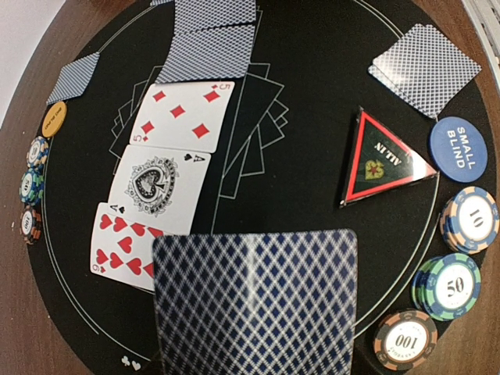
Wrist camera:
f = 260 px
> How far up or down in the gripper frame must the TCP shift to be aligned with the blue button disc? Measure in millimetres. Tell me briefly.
56mm up in the tool frame.
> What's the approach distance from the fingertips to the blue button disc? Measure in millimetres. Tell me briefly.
Around 79mm to go.
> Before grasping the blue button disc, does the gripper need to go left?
no
